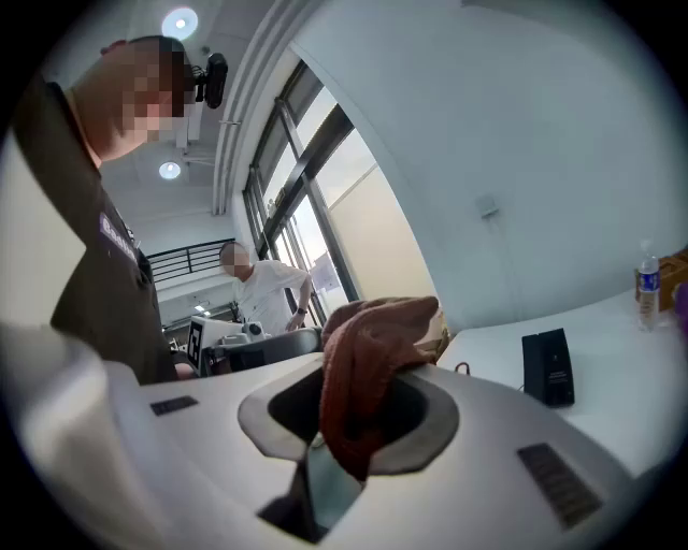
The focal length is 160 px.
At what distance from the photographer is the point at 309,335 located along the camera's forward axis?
0.13 metres

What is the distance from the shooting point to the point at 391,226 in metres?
1.18

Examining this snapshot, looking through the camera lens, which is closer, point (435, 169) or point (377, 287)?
point (435, 169)

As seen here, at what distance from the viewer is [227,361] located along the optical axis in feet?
0.39

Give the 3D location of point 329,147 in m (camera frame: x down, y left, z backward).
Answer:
(-1.259, 0.169, -1.385)

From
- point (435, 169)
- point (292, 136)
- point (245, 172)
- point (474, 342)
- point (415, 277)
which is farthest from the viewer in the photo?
point (245, 172)

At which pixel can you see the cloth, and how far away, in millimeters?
(366,353), 75 millimeters

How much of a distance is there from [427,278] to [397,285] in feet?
0.84

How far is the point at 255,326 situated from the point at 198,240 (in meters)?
4.84

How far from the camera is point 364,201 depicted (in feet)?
4.24

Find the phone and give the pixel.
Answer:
(548, 367)

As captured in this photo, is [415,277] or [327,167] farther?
[327,167]

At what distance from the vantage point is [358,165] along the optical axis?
4.188 ft

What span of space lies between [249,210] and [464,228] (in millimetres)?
4029

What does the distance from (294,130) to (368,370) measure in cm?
272.2

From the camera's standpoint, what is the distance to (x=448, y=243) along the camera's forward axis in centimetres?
66.0

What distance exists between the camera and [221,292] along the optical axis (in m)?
3.63

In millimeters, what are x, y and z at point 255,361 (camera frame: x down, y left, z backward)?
(77, 79, -120)

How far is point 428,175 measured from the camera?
2.115ft
